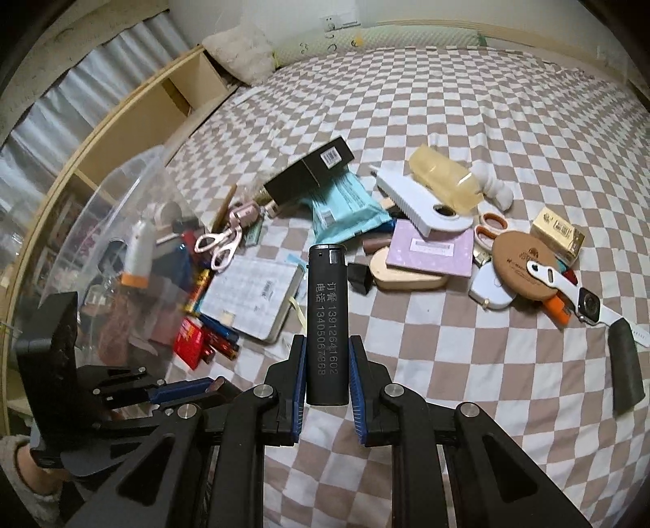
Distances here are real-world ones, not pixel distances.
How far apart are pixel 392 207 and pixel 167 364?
16.09 inches

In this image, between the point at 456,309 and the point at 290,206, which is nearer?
the point at 456,309

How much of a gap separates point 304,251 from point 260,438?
0.973ft

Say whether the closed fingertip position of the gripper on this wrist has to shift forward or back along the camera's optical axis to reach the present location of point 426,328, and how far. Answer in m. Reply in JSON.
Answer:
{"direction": "forward", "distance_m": 0.116}

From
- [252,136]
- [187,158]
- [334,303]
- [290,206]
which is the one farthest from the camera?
[187,158]

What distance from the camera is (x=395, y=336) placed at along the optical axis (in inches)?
9.98

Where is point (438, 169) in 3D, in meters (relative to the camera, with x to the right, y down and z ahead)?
(0.138, -0.136, 0.269)

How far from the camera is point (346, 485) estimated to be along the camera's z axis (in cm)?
18.9

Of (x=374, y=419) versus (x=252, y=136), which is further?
(x=252, y=136)

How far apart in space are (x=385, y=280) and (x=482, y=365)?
138mm

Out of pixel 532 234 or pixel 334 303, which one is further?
pixel 532 234

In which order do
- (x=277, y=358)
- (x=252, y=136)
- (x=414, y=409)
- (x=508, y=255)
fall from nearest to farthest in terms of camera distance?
(x=414, y=409) < (x=508, y=255) < (x=277, y=358) < (x=252, y=136)

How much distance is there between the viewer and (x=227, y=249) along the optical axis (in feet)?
1.211

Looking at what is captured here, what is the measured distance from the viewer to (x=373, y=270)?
27.5 cm

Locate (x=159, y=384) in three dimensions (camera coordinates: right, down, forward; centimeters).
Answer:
(-13.8, 8.7, 16.0)

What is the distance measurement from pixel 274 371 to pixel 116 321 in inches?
11.56

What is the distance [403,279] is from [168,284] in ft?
1.062

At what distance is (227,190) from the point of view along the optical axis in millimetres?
491

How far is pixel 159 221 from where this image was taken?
288 millimetres

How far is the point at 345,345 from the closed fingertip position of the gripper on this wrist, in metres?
0.021

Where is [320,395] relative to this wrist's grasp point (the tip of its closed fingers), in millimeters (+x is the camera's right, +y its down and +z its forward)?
(-4, 15, -25)

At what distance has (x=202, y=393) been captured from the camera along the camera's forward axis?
16.3 cm

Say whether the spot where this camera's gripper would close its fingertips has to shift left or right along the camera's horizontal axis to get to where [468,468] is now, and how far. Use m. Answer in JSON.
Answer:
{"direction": "right", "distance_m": 0.037}

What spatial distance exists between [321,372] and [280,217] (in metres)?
0.333

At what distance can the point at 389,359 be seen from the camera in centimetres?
24.3

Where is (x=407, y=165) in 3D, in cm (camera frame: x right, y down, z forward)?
(12.6, -18.1, 35.5)

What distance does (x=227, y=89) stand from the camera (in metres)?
0.802
